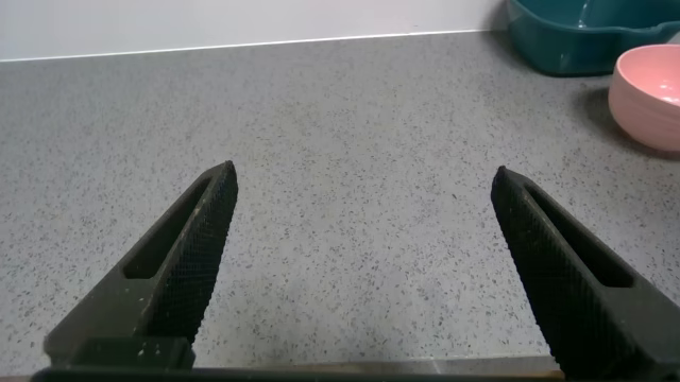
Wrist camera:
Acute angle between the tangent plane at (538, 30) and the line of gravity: 23°
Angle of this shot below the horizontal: 47°
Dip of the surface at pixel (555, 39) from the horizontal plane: 66°
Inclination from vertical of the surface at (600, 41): 21°
